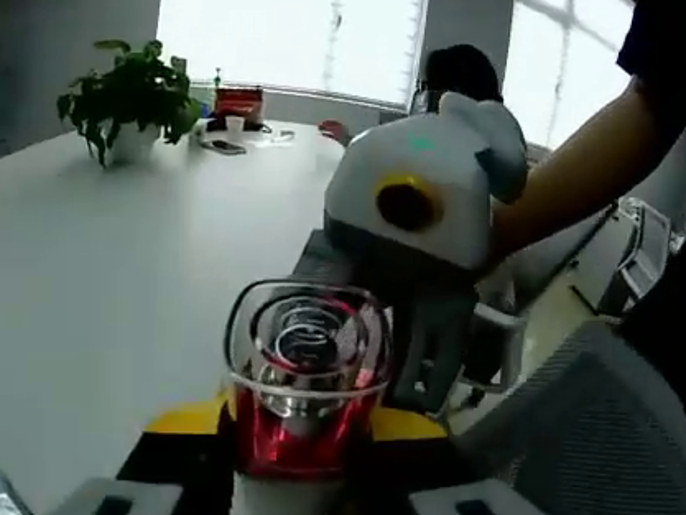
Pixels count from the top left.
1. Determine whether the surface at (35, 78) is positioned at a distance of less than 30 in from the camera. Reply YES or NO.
NO
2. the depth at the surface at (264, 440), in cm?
8.1 cm.
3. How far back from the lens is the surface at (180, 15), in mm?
Around 1738 mm.
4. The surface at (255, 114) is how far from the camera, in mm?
Close to 1424 mm.
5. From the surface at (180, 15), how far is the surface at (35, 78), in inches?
Close to 51.8 in.
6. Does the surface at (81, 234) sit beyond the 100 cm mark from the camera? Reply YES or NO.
NO
